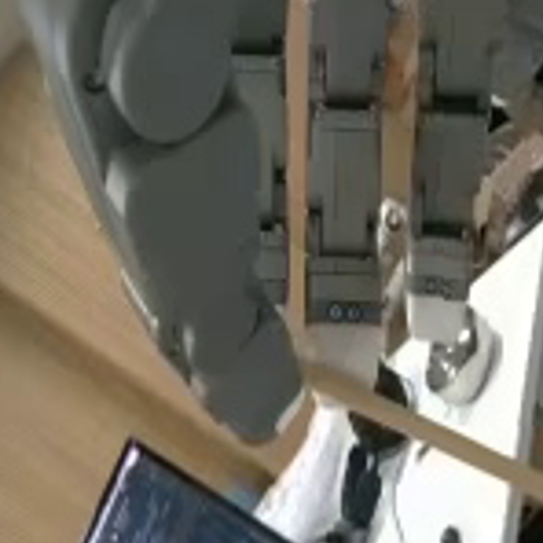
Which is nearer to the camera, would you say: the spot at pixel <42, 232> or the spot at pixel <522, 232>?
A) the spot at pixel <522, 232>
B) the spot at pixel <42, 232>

A)

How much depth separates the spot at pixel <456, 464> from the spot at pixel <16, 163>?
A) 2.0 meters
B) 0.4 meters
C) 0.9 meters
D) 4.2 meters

A)

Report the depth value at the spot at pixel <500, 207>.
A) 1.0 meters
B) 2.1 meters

B)

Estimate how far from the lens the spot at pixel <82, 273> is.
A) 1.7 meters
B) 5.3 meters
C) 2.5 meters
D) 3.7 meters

C)

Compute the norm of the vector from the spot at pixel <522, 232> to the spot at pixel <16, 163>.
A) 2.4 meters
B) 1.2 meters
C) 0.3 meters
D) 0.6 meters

A)

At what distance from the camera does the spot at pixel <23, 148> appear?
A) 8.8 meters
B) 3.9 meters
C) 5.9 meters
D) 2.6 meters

D)

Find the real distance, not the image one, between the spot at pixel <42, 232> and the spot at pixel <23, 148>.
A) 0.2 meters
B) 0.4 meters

B)

